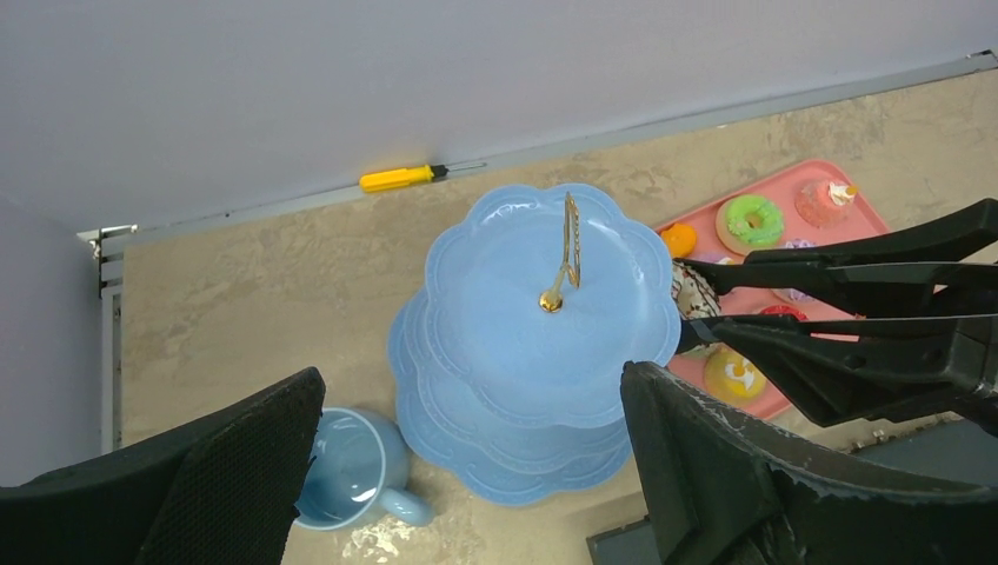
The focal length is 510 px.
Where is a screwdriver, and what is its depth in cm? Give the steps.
Pixel: (404, 177)
Endpoints: (360, 184), (485, 164)
Size in pixels = √((485 - 360)² + (184 - 164)²) = 127 px
True size ≈ 14.5 cm
Depth = focal length × true size / size in pixels = 510 × 14.5 / 127 = 58.2 cm
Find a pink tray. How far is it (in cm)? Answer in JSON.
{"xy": [778, 187], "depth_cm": 57.9}
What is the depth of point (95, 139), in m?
0.440
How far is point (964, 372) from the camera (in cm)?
19.8
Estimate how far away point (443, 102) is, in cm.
51.3
